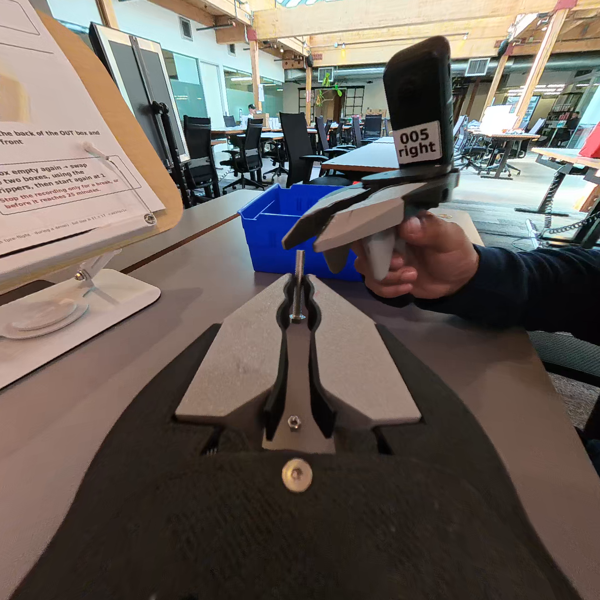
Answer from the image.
Prompt: Give the depth of pixel (103, 437) relative to the camera. Answer in a sentence.
Response: The depth at pixel (103, 437) is 205 millimeters.

Prompt: is pixel (524, 403) further away than 100 millimeters from cam
True or false?
Response: true

Prompt: Pixel (336, 235) and pixel (221, 187): which of them is farther from the lens? Answer in a sentence.
Response: Of pixel (336, 235) and pixel (221, 187), the one farther from the camera is pixel (221, 187).

Prompt: Need depth of pixel (521, 311) from the camera. Answer in a sentence.
Response: In this image, the depth of pixel (521, 311) is roughly 269 millimeters.

Prompt: which is nearer, pixel (402, 8) or pixel (93, 415)
Answer in a sentence.
Response: Between pixel (402, 8) and pixel (93, 415), the lens is nearest to pixel (93, 415).

Prompt: How far from pixel (521, 311) is pixel (93, 415)? Answer in a sentence.
Response: The real-world distance between pixel (93, 415) and pixel (521, 311) is approximately 429 millimeters.

Prompt: how far pixel (103, 437) from pixel (524, 403)
Answer in a sentence.
Response: Measured in 3D, the distance from pixel (103, 437) to pixel (524, 403) is 367 millimeters.

Prompt: Find the distance between pixel (402, 8) and pixel (221, 187). Answer in a sentence.
Response: The estimated distance from pixel (221, 187) to pixel (402, 8) is 5060 millimeters.

